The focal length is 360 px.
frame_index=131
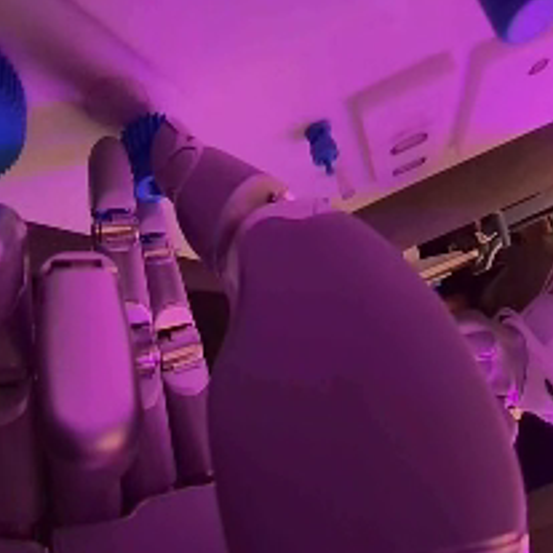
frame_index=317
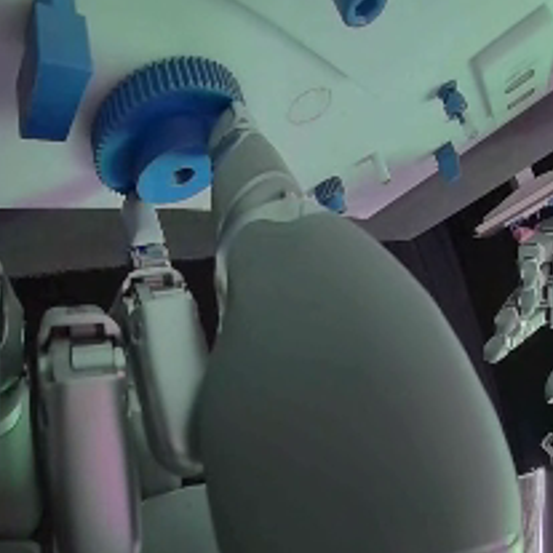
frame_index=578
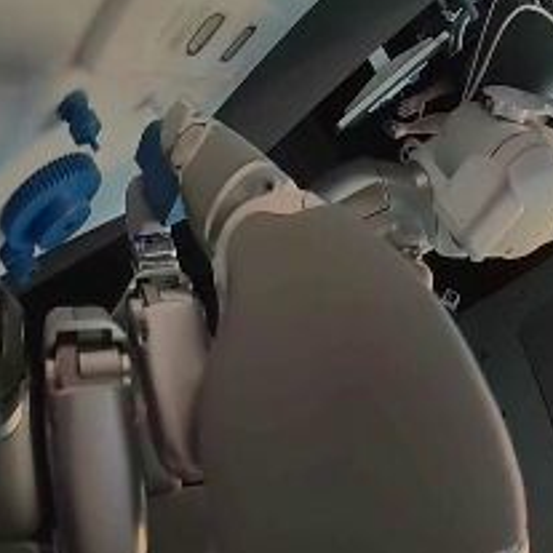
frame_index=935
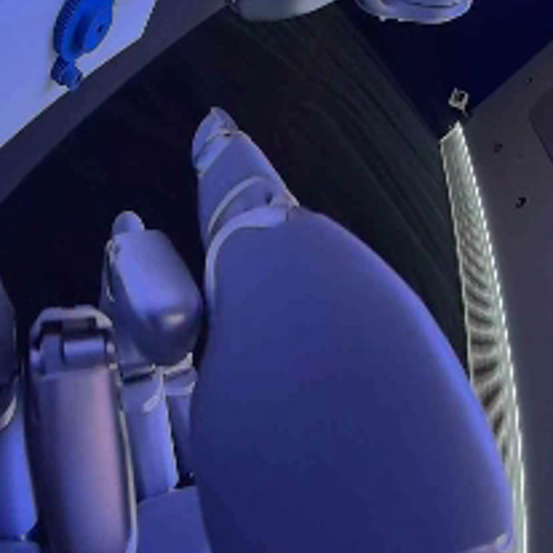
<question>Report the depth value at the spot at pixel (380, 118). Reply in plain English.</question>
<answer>It's about 1882 millimetres away.</answer>
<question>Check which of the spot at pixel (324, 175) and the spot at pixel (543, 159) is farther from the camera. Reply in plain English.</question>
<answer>The spot at pixel (543, 159) is further away.</answer>
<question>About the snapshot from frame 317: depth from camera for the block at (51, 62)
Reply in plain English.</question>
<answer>It's about 59 millimetres away.</answer>
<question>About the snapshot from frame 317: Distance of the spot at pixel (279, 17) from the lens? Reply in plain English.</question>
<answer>Around 92 millimetres.</answer>
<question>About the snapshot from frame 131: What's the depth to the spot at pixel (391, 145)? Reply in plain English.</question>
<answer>Close to 204 millimetres.</answer>
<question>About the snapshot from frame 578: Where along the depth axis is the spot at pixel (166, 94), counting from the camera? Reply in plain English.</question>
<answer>Approximately 198 millimetres.</answer>
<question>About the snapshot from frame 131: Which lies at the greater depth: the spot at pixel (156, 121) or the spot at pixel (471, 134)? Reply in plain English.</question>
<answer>Looks like the spot at pixel (471, 134).</answer>
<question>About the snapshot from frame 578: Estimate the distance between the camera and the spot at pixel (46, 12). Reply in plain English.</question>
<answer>Its depth is about 84 millimetres.</answer>
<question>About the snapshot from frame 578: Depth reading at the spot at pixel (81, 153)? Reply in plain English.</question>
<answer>173 millimetres from the camera.</answer>
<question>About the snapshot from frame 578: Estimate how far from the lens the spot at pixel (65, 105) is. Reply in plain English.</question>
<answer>I'd estimate 129 millimetres.</answer>
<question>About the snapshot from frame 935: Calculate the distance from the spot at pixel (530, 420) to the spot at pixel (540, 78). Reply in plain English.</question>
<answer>Looks like 2053 millimetres.</answer>
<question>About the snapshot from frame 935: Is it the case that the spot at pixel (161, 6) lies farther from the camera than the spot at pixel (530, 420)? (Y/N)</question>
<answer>N</answer>
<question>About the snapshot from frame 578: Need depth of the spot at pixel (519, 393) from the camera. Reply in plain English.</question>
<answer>Around 1817 millimetres.</answer>
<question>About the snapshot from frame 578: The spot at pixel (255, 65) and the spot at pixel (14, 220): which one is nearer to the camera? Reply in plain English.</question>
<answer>It's the spot at pixel (14, 220).</answer>
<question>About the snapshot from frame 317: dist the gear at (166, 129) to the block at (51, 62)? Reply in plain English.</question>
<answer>roughly 58 millimetres</answer>
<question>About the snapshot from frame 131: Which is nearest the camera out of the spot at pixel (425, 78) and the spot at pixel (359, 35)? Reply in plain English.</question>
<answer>The spot at pixel (359, 35) sits closer.</answer>
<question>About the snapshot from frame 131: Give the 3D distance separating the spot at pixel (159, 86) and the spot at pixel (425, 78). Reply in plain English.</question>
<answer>My estimate is 120 millimetres.</answer>
